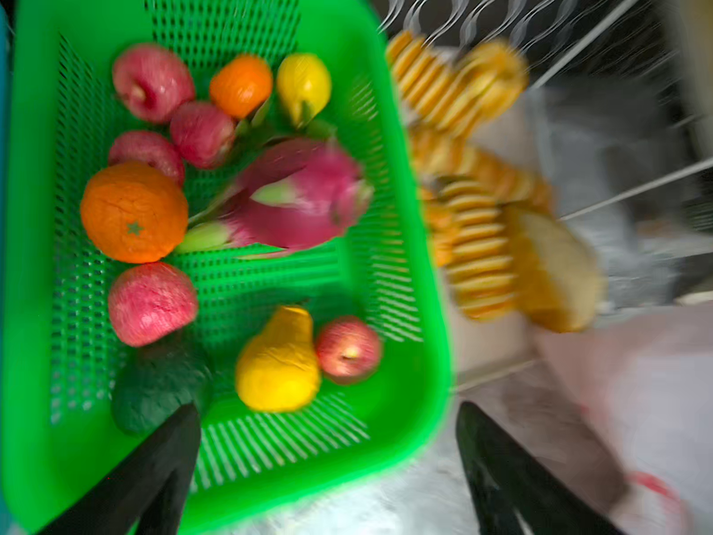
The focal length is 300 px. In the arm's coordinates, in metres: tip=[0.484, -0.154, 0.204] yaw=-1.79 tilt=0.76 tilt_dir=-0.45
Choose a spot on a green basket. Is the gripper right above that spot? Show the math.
Green basket: at (31, 277)
Where the gripper would land: (290, 378)
Offset right in the image ≈ -0.149 m
Offset up in the image ≈ 0.057 m
Image right, in the arm's axes = (cos(yaw), sin(yaw)) = (cos(-1.79), sin(-1.79)) = (-0.217, -0.976)
Image up, in the arm's axes = (-sin(yaw), cos(yaw)) = (0.976, -0.217)
Move = offset right · image right + offset up · image up = -0.149 · (-0.217, -0.976) + 0.057 · (0.976, -0.217) = (0.088, 0.133) m
Goal = tip + move = (0.484, -0.154) + (0.088, 0.133) = (0.572, -0.021) m
Length of the move = √(0.088² + 0.133²) = 0.159 m
Lined up (within 0.02 m)? 0.159 ≥ 0.02, so no
